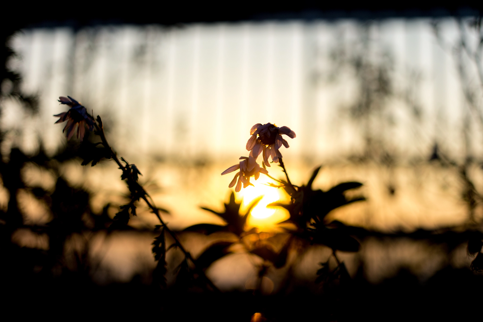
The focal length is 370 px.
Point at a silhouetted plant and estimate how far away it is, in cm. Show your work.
Location: (132, 183)
Edges: (61, 96), (210, 289)
Span in pixels = √((210 - 61)² + (289 - 96)²) = 244 px
Physical span ≈ 21.3 cm
Depth = focal length × physical span / span in pixels = 370 × 21.3 / 244 = 32.3 cm
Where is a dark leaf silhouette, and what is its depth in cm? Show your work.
Location: (316, 201)
Edges: (280, 223), (361, 184)
Span in pixels = √((361 - 280)² + (223 - 184)²) = 90 px
Physical span ≈ 8.9 cm
Depth = focal length × physical span / span in pixels = 370 × 8.9 / 90 = 36.6 cm
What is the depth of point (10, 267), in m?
0.49
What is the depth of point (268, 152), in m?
0.34
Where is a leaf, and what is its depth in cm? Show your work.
Location: (160, 259)
Edges: (161, 285), (163, 227)
Span in pixels = √((163 - 161)² + (285 - 227)²) = 58 px
Physical span ≈ 5.1 cm
Depth = focal length × physical span / span in pixels = 370 × 5.1 / 58 = 32.5 cm
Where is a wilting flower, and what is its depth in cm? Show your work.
Location: (267, 141)
Edges: (249, 153), (289, 128)
Span in pixels = √((289 - 249)² + (153 - 128)²) = 47 px
Physical span ≈ 4.1 cm
Depth = focal length × physical span / span in pixels = 370 × 4.1 / 47 = 32.3 cm
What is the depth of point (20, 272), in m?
0.49
